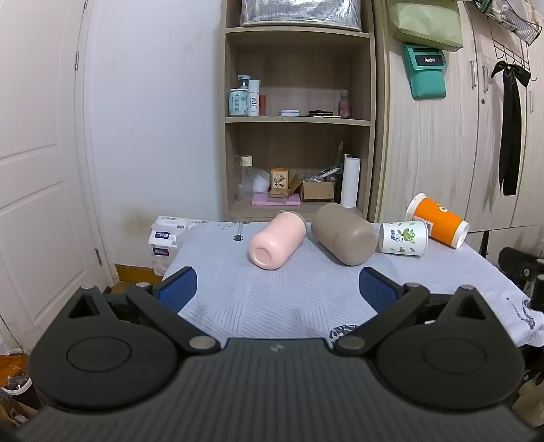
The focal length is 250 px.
* **closer one (the orange paper cup at (x=446, y=227), the grey patterned cloth at (x=312, y=296)):** The grey patterned cloth
* **required jaw opening for the pink cup at (x=271, y=247):** 5.7 cm
